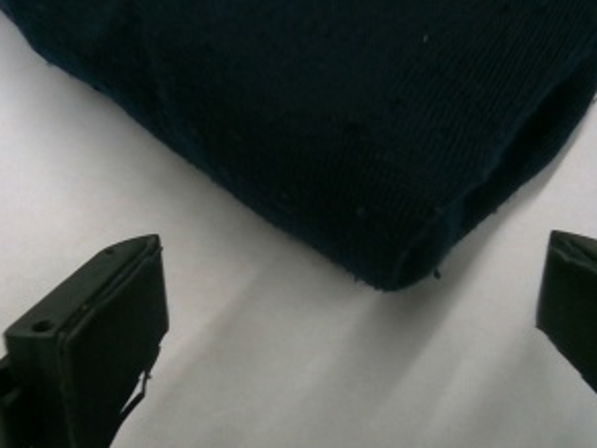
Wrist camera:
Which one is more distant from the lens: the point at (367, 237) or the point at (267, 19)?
The point at (267, 19).
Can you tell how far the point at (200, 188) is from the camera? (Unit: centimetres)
15.2 cm.
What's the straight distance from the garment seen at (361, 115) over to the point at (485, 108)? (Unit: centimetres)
3.1 cm.
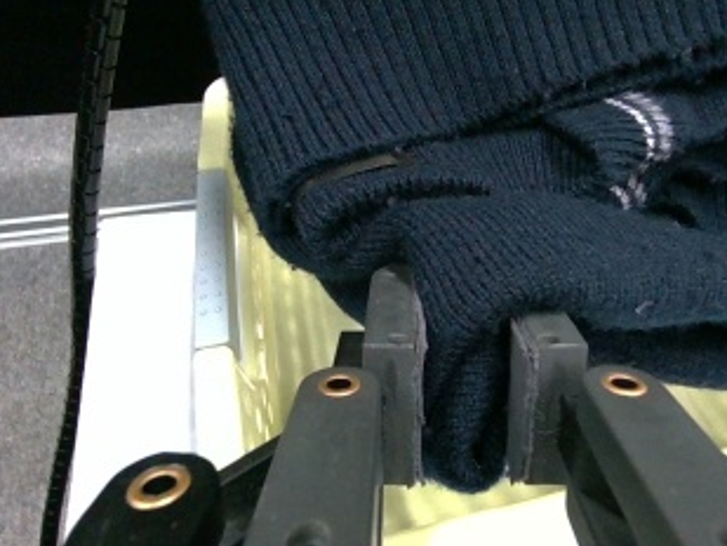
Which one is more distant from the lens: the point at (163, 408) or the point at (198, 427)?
The point at (163, 408).
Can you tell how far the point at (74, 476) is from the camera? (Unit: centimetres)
21.5 cm.
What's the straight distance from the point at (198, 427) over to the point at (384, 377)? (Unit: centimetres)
8.7 cm.
